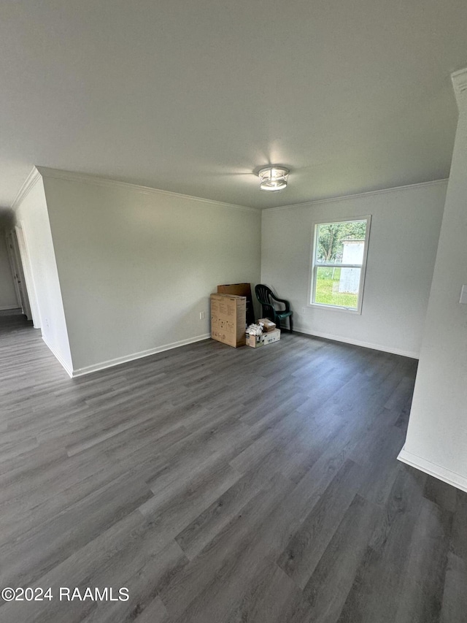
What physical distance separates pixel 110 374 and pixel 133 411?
0.98 meters

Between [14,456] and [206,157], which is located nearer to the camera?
[14,456]

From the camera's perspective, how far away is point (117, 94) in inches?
56.4

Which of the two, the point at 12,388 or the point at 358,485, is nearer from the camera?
the point at 358,485

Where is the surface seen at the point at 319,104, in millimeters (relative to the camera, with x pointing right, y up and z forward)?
(538, 1301, 1551)

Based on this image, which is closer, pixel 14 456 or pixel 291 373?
pixel 14 456

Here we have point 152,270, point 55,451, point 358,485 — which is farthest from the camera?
point 152,270

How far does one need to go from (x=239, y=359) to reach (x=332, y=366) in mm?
1277

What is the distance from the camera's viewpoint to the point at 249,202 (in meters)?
4.40

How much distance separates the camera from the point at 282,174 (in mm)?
2711

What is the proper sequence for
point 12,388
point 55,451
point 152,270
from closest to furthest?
point 55,451 → point 12,388 → point 152,270

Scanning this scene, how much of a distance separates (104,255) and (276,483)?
3.10 meters

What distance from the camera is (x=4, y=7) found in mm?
911

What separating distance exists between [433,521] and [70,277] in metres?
3.80

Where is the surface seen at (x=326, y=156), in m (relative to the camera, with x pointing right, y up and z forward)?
(0.89, 1.48, 2.36)

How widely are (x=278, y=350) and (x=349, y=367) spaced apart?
41.3 inches

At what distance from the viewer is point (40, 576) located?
3.81 ft

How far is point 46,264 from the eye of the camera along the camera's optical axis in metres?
3.28

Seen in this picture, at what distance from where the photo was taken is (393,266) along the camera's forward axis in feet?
11.9

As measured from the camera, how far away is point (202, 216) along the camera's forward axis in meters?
4.18

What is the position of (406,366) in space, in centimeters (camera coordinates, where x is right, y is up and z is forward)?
(234, -74, 334)

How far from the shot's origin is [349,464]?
5.85 ft

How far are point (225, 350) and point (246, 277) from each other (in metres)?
1.82
